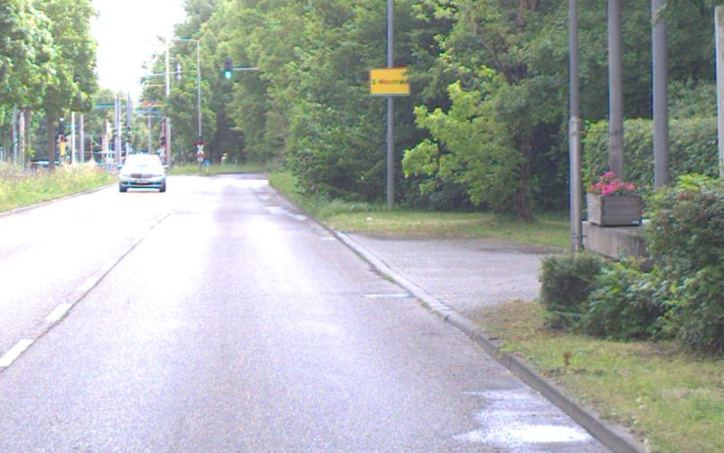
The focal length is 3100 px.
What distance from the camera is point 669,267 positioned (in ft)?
81.6

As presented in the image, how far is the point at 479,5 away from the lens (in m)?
55.9

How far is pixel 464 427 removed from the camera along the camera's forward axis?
1727cm

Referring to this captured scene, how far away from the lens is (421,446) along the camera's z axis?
16.3 meters

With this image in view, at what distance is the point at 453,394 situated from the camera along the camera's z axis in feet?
64.4

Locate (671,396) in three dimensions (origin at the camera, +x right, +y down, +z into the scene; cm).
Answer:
(178, 98, 1800)

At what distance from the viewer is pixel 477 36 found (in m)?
61.0

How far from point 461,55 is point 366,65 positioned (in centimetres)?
703

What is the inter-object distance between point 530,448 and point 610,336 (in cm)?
767

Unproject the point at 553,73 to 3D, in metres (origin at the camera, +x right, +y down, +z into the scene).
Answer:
(3.38, -2.69, 54.95)

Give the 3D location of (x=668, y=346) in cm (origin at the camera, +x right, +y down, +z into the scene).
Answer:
(218, 85, 2222)

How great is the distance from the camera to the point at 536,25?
6060 centimetres

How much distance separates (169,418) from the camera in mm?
17891

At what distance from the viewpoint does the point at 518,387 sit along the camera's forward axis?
66.2 ft
